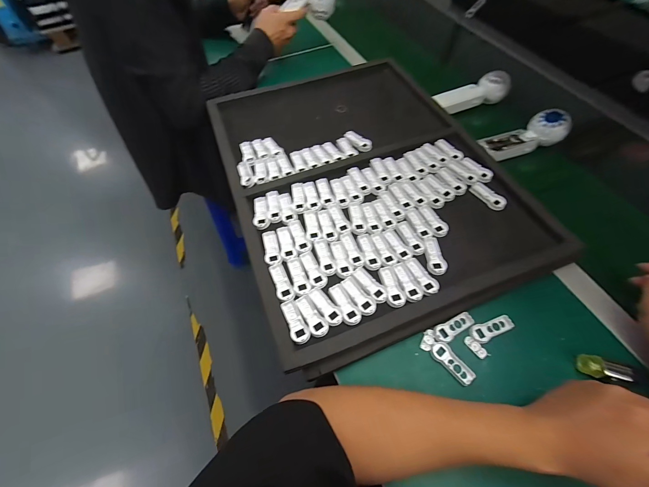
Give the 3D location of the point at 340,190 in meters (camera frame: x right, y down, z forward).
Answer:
(0.026, -0.086, 0.464)

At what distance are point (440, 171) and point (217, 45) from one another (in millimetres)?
770

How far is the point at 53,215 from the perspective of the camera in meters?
2.004

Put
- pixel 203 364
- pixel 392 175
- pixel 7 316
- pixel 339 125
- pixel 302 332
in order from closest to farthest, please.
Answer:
pixel 302 332, pixel 392 175, pixel 339 125, pixel 203 364, pixel 7 316

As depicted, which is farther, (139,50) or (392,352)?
(139,50)

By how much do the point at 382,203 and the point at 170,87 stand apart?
47.7cm

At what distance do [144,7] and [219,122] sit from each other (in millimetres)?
197

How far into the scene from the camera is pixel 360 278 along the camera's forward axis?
0.385m

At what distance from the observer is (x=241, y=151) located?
1.695ft

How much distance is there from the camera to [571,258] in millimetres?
413

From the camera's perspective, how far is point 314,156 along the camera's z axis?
50.4cm

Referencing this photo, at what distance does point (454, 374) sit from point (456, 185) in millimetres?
284

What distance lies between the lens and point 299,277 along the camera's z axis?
38.9 centimetres

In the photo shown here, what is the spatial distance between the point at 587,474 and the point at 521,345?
0.476 feet

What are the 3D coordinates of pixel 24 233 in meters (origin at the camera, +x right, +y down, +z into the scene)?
(-1.895, -0.065, 1.794)

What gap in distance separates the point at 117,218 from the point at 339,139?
2180 millimetres

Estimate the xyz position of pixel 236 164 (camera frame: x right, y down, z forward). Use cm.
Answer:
(-15.4, -13.9, 49.8)

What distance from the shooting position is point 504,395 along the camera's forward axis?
32.9 centimetres

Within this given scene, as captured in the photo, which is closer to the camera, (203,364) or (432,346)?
(432,346)

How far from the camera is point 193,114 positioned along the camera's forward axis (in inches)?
23.68

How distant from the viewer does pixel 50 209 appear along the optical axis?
2062 mm

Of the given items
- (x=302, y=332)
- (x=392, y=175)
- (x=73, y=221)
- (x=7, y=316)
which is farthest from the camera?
(x=73, y=221)
